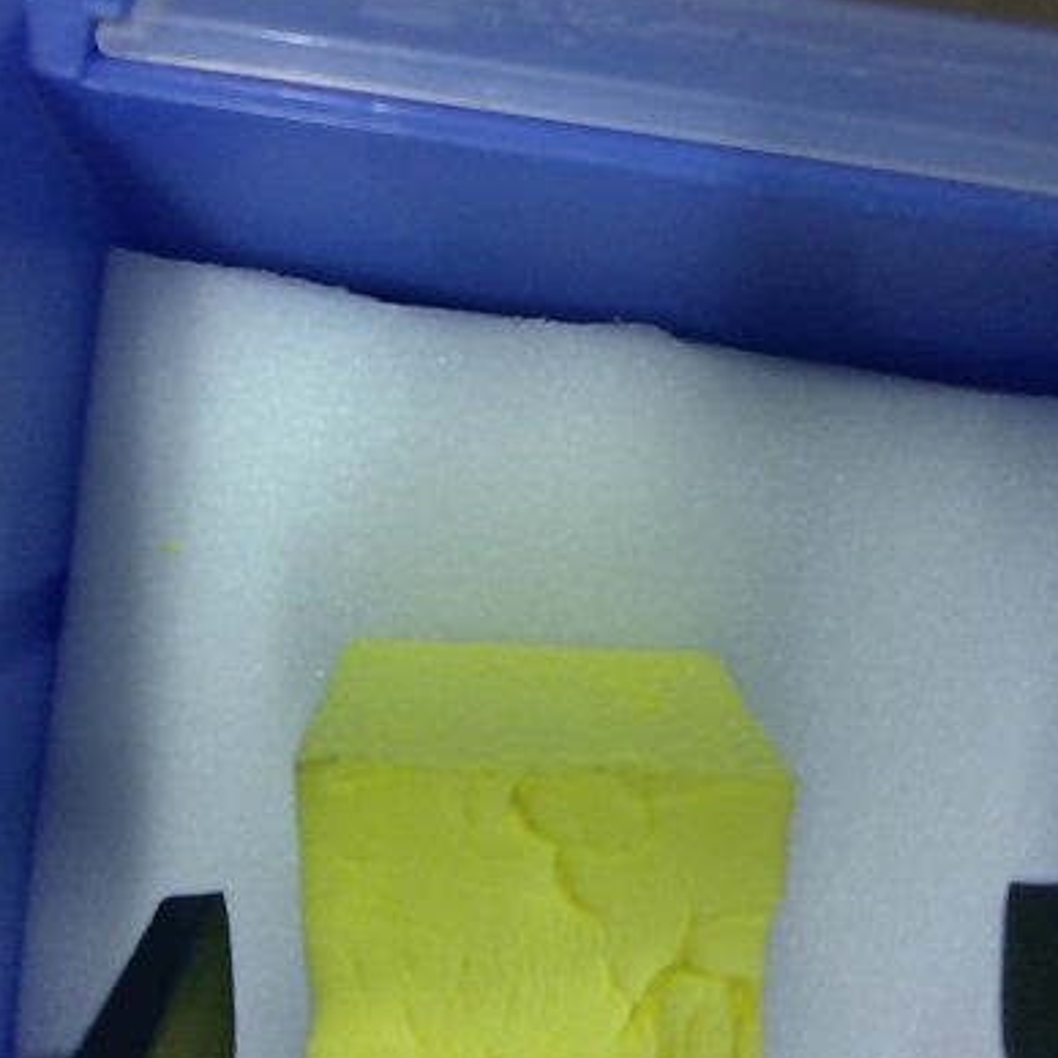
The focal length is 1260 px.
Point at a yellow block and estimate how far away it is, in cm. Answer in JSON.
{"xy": [546, 873], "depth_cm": 14.4}
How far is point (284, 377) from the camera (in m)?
0.199
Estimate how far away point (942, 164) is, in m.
0.164
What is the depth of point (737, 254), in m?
0.180
